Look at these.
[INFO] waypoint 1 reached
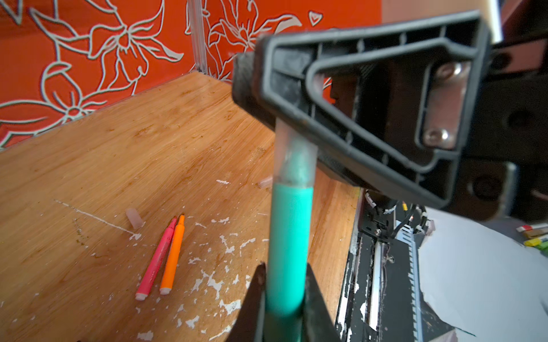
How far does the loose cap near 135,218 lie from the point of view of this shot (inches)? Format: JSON {"estimate_in": 13}
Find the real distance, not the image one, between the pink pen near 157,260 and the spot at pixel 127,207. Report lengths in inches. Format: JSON {"estimate_in": 5}
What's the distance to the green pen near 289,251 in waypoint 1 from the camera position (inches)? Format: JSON {"estimate_in": 3}
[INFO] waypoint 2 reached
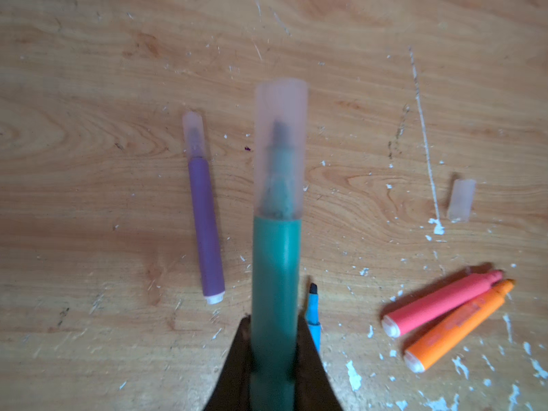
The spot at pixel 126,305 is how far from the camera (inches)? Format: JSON {"estimate_in": 6}
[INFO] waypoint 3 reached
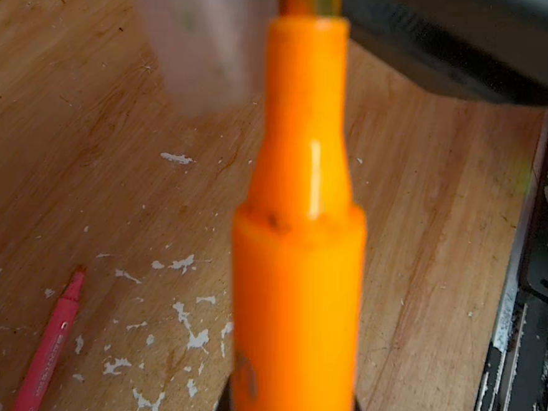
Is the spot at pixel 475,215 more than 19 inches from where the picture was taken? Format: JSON {"estimate": false}
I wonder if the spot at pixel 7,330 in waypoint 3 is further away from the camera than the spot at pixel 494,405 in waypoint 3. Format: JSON {"estimate": true}
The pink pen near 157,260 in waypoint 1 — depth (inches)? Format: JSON {"estimate_in": 12}
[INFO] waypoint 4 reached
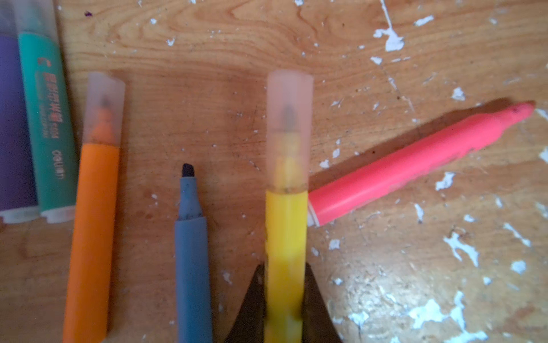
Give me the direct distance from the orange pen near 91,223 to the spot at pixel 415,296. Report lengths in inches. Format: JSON {"estimate_in": 6}
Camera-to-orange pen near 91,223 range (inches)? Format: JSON {"estimate_in": 4}
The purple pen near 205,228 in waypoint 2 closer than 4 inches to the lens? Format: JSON {"estimate": false}
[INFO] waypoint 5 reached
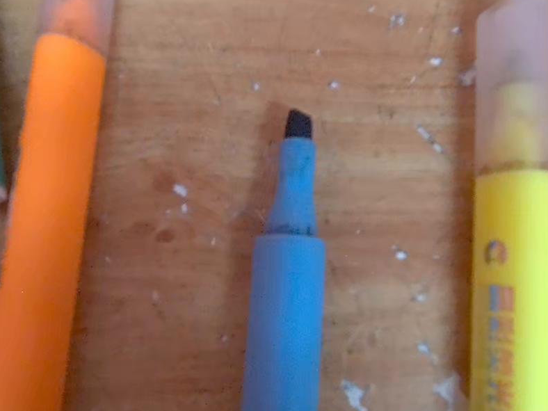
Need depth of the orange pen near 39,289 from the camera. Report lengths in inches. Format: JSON {"estimate_in": 4}
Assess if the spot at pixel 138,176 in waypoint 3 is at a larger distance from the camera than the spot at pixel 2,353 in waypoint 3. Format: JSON {"estimate": true}
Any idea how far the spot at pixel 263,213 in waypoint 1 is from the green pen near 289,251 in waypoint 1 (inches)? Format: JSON {"estimate_in": 13}
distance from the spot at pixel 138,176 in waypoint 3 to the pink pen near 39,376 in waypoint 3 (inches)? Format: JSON {"estimate_in": 6}
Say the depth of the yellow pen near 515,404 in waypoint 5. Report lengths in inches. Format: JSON {"estimate_in": 4}
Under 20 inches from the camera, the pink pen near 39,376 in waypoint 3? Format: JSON {"estimate": true}
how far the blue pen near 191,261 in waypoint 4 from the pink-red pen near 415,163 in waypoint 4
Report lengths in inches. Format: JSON {"estimate_in": 5}
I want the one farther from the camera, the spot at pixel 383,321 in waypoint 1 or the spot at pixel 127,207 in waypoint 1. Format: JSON {"estimate": "spot at pixel 127,207 in waypoint 1"}
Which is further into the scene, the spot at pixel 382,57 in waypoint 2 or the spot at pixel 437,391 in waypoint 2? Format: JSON {"estimate": "spot at pixel 382,57 in waypoint 2"}
